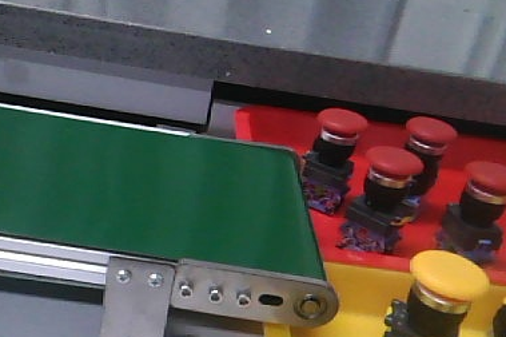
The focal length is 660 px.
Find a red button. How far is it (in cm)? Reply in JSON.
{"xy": [397, 163], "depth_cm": 43.5}
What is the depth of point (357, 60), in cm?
57.8
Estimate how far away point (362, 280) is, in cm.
41.1
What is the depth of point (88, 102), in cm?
64.3
